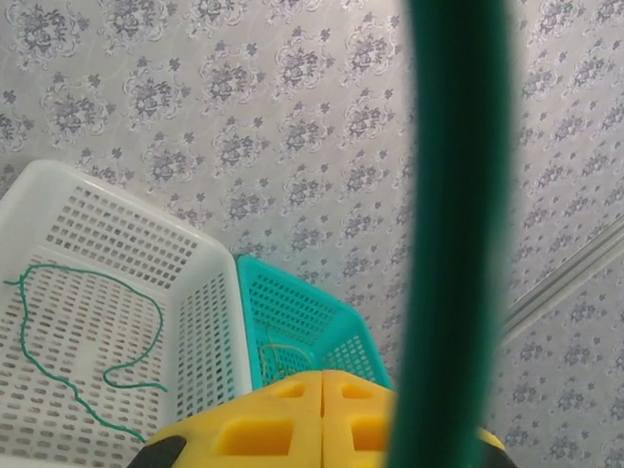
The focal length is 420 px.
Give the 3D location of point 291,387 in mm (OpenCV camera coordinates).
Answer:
(-4, 30, 82)

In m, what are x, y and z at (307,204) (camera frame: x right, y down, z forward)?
(-0.006, -0.043, 0.622)

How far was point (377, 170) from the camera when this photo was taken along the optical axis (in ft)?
2.028

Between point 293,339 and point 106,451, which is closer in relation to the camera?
point 106,451

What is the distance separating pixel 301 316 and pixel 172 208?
0.271 metres

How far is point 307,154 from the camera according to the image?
575mm

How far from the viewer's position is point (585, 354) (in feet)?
2.631

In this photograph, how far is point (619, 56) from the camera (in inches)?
23.84

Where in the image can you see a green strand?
(445, 192)

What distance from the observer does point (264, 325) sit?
67.8 cm

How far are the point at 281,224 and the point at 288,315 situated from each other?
15.6cm

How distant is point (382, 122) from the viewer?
1.882 feet

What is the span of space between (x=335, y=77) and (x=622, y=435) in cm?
76.1

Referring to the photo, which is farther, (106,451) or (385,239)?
(385,239)

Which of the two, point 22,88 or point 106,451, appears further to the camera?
point 22,88

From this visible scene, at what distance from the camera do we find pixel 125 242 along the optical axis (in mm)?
543

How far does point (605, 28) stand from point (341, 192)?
16.81 inches

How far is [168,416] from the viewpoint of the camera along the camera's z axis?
45.3cm
